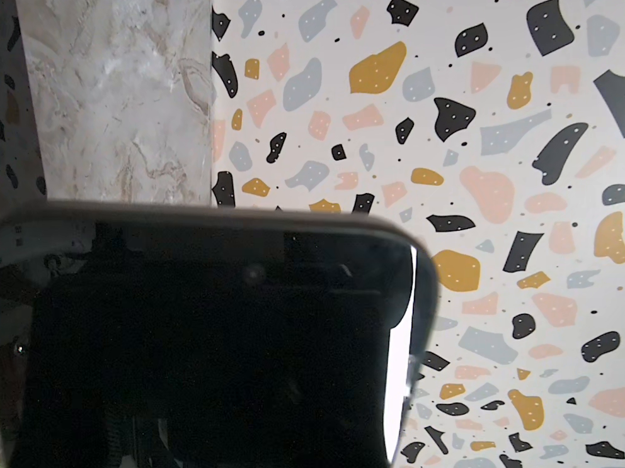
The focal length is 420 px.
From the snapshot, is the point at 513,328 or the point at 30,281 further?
the point at 513,328

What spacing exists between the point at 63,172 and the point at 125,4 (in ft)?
0.459

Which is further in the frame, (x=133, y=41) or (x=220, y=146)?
(x=220, y=146)

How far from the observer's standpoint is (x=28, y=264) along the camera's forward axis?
5.8cm

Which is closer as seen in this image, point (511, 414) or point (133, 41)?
point (133, 41)

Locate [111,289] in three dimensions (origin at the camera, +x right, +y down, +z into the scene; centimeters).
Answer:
(-3.2, 0.8, 6.3)

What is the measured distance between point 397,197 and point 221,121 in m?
0.247

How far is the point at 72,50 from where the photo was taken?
29.2 cm

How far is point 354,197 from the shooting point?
1.963 feet

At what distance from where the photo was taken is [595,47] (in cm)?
48.6

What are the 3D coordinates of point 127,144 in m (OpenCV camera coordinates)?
(-0.172, -0.079, 0.378)

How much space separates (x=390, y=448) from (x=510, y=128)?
0.501 metres

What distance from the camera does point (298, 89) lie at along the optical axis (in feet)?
1.815

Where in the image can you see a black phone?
(201, 363)

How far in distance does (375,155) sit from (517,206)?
0.161 metres

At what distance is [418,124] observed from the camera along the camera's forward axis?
0.545 meters

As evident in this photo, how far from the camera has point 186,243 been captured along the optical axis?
0.213 feet

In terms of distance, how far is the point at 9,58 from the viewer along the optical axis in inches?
9.12
